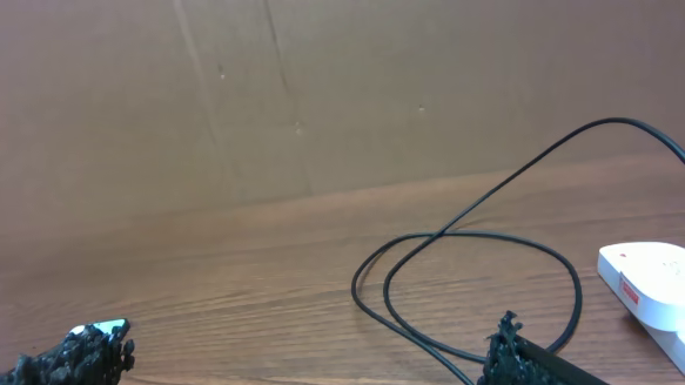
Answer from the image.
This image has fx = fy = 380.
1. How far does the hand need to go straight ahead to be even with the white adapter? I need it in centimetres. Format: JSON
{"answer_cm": 13.0}
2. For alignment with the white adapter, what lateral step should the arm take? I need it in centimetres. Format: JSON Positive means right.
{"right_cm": 22.6}
